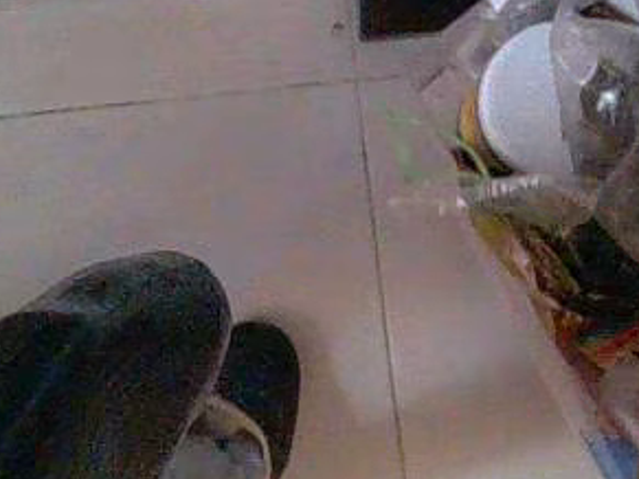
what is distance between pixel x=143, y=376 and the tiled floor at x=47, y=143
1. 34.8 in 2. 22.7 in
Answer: 2. 22.7 in
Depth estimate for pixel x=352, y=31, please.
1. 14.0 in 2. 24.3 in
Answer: 2. 24.3 in
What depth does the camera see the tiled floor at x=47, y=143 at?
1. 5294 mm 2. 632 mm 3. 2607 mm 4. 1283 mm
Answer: 2. 632 mm
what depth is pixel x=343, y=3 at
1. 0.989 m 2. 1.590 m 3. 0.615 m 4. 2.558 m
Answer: 3. 0.615 m
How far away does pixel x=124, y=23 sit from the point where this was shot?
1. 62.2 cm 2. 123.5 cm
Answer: 1. 62.2 cm
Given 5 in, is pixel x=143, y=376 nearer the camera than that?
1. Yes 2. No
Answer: 1. Yes
